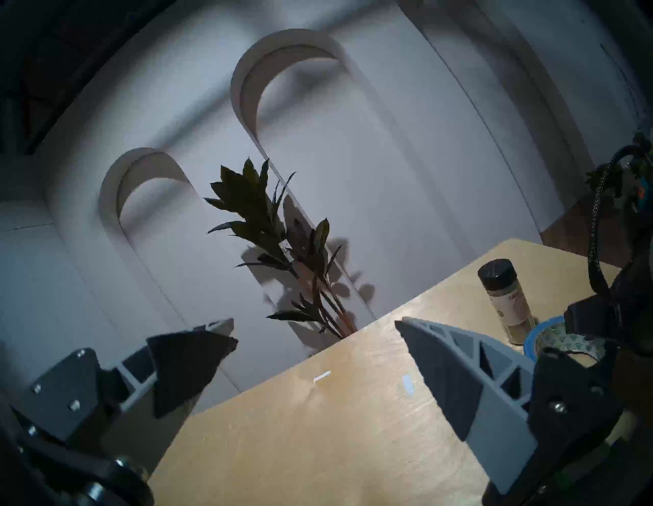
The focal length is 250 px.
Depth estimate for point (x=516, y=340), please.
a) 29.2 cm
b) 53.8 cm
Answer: a) 29.2 cm
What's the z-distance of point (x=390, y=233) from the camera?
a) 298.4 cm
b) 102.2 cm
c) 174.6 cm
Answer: c) 174.6 cm
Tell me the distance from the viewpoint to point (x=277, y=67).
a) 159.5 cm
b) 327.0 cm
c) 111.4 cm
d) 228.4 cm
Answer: a) 159.5 cm
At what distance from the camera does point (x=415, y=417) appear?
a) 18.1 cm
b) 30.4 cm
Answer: b) 30.4 cm
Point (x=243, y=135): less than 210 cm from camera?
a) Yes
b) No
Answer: a) Yes
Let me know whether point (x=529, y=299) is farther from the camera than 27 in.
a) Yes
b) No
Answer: b) No
